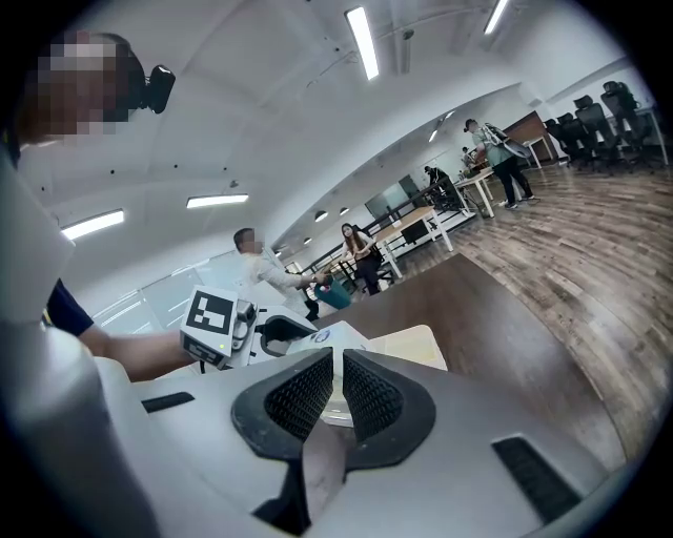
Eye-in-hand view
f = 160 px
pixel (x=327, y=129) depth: 9ft.
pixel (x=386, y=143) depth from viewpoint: 8ft.
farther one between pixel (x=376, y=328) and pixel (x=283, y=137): Pixel (x=283, y=137).
